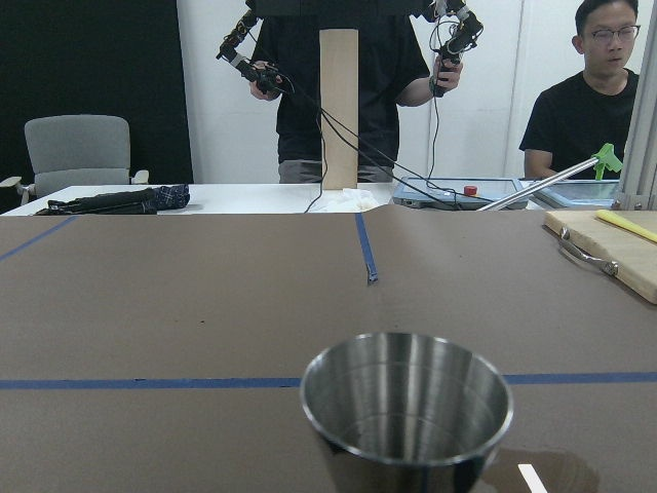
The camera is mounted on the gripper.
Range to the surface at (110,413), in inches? Around 11.1 inches.
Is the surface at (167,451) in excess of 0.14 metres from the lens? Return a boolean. True
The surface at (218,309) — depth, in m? Around 0.405 metres.
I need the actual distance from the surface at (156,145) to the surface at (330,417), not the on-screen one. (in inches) Around 95.4 inches.
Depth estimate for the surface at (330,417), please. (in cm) Around 12.5 centimetres.
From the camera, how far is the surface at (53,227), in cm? Around 63.6 centimetres.
